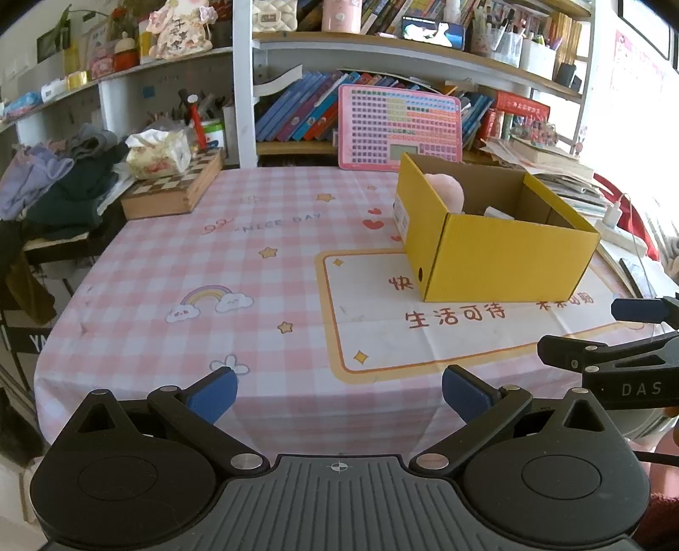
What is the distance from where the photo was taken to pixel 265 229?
48.6cm

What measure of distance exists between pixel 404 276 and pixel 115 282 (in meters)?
0.409

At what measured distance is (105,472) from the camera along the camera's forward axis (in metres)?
0.045

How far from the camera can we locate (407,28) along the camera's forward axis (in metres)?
0.547

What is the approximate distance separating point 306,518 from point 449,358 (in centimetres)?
29.1

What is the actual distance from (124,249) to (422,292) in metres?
0.468

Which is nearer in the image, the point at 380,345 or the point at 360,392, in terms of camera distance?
the point at 360,392

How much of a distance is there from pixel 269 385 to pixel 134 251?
0.342 meters

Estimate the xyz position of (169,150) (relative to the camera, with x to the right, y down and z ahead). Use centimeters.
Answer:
(-33.0, -27.3, 50.0)

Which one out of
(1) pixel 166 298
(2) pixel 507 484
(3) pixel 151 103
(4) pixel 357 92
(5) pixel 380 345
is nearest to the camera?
(2) pixel 507 484

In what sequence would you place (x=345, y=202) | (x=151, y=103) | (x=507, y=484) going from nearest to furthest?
1. (x=507, y=484)
2. (x=345, y=202)
3. (x=151, y=103)

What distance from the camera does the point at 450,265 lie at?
0.335 metres

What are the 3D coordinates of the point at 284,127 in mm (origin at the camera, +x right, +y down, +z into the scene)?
(-146, -427, 733)

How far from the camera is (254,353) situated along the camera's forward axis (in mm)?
303

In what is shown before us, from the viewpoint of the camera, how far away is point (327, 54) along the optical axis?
739 millimetres

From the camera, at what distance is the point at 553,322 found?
35.3cm

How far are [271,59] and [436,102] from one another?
0.508 meters

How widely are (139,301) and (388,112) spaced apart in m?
0.670

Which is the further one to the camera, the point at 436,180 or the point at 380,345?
the point at 436,180

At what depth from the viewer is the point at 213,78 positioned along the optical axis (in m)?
0.762

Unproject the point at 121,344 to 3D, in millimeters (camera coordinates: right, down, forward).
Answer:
(-249, 59, 294)

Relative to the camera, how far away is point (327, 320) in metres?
0.344

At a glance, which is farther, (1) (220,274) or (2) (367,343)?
(1) (220,274)
